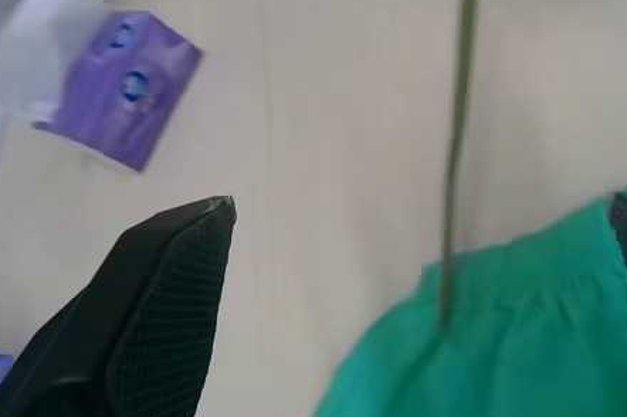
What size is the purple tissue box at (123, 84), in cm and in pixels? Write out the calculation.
Actual span ≈ 11.2 cm
Opposite edges: (91, 147), (157, 20)
Apparent span = √((157 - 91)² + (147 - 20)²) = 143 px
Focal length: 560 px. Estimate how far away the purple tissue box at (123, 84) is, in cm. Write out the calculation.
Distance = focal length × actual span / apparent span = 560 × 11.2 / 143 = 43.9 cm
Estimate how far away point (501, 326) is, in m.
0.226
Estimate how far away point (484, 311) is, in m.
0.233
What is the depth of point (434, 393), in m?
0.226
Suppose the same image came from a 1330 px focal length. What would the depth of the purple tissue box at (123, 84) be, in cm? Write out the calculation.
Distance = focal length × actual span / apparent span = 1330 × 11.2 / 143 = 104.2 cm
